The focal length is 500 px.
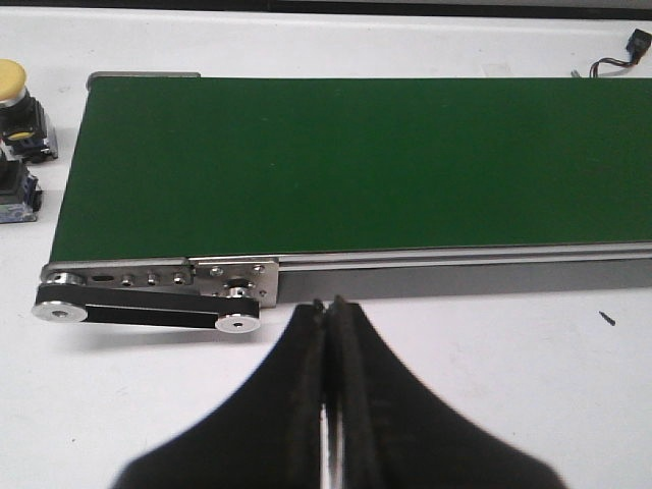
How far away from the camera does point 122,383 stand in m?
0.317

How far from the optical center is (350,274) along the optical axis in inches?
14.67

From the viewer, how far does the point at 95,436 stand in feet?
0.982

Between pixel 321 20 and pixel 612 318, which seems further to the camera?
pixel 321 20

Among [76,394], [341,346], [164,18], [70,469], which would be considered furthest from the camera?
[164,18]

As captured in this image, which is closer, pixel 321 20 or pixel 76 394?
pixel 76 394

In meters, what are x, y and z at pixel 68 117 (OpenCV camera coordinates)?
(-0.220, -0.089, 0.429)

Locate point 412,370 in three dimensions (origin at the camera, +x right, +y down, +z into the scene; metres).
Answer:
(0.057, 0.100, 0.338)

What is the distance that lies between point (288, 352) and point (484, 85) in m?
0.347

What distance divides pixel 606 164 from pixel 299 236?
0.224 metres

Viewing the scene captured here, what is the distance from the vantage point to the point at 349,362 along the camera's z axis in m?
0.087

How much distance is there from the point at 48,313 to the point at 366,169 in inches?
8.13

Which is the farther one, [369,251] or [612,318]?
[612,318]

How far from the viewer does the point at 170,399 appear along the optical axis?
12.38 inches

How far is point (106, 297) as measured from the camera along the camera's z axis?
279 mm

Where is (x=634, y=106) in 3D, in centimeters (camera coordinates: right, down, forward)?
(23.7, -8.9, 38.8)

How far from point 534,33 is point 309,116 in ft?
1.082

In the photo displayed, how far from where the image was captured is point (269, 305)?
34.7 cm

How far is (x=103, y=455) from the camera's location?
294mm

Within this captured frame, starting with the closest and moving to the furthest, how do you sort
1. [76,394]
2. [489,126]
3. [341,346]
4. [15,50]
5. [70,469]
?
[341,346]
[70,469]
[76,394]
[489,126]
[15,50]

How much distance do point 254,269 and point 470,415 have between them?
16.9 cm

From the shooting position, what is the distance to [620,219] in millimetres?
329
